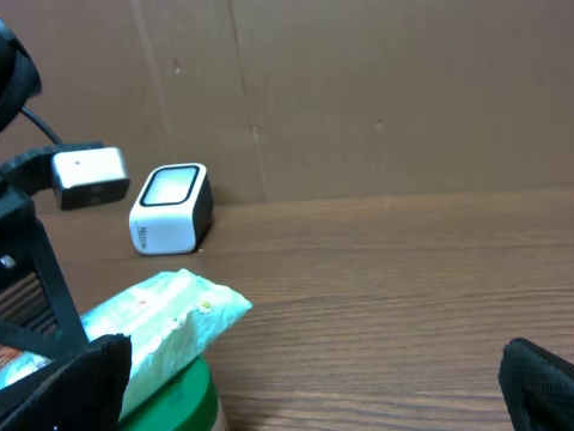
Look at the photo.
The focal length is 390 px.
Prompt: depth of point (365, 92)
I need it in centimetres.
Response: I'd estimate 55.3 cm.

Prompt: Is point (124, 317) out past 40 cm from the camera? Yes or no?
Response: no

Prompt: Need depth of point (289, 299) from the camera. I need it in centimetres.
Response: Depth: 41.0 cm.

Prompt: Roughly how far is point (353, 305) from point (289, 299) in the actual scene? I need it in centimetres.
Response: About 6.8 cm, straight-line.

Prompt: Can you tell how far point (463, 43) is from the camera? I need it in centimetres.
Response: Approximately 50.1 cm.

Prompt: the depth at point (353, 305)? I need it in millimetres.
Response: Approximately 384 mm.

